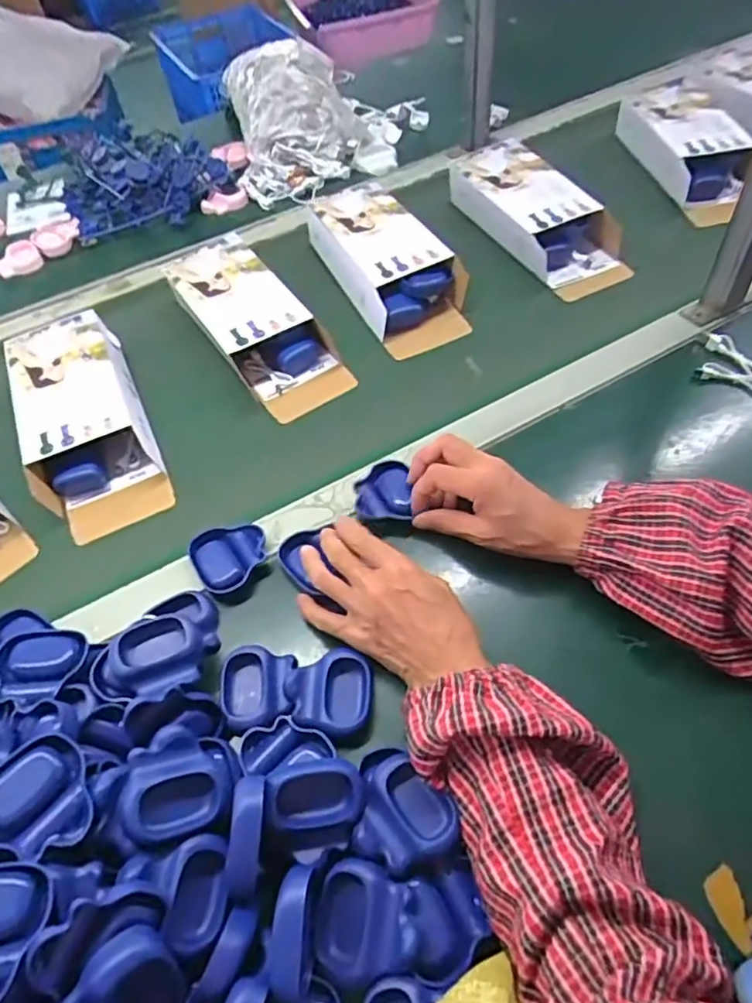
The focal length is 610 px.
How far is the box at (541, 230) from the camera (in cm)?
71.8
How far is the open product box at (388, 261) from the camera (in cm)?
70.5
